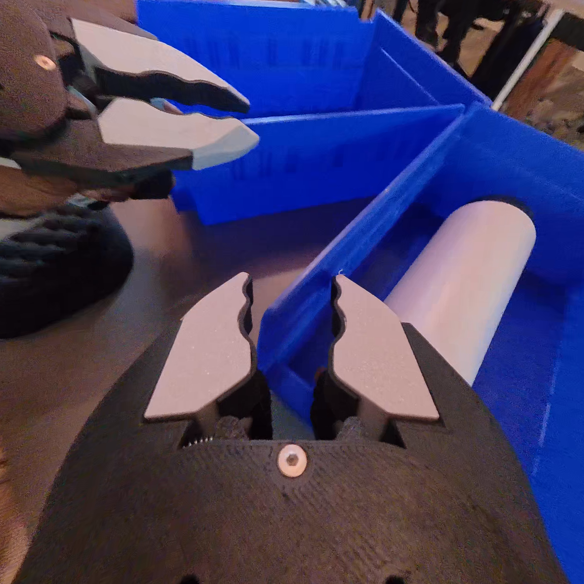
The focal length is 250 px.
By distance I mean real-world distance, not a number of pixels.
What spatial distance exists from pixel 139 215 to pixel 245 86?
223 mm

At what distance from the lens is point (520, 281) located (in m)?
0.262

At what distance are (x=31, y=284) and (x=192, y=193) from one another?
0.439 ft

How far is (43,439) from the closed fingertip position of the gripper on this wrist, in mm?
186

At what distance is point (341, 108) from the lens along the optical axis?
1.253ft

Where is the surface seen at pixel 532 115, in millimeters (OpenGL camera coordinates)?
(2002, 1468, -2038)

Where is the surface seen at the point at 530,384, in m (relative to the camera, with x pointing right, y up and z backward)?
(0.202, -0.079, -0.208)

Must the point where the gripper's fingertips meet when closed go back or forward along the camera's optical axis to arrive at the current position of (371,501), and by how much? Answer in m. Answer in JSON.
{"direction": "back", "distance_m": 0.100}

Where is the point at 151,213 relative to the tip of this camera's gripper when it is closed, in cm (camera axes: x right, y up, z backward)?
(-14.0, 7.1, -10.2)

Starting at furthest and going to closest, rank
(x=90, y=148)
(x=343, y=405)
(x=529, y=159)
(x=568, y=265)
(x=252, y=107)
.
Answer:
(x=252, y=107)
(x=568, y=265)
(x=529, y=159)
(x=90, y=148)
(x=343, y=405)

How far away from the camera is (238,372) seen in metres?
0.073

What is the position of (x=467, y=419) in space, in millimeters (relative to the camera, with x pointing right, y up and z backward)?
(45, -32, -62)

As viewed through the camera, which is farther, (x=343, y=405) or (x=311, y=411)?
(x=311, y=411)

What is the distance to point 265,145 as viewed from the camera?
0.184 meters

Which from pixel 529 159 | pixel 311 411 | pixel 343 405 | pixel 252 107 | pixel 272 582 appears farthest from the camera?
pixel 252 107

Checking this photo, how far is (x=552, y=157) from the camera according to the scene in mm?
207

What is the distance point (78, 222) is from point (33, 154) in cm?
12.9

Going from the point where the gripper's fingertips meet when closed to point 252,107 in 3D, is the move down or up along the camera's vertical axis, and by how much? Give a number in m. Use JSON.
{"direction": "up", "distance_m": 0.248}

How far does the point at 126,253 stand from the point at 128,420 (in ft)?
0.640

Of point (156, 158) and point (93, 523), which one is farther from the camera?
point (156, 158)

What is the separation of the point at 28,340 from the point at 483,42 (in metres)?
4.110

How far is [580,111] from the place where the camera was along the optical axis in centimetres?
220.8

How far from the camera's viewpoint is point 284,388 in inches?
5.85

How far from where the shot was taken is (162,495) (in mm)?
45

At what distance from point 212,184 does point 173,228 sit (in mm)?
72

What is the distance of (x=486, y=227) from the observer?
0.191 metres
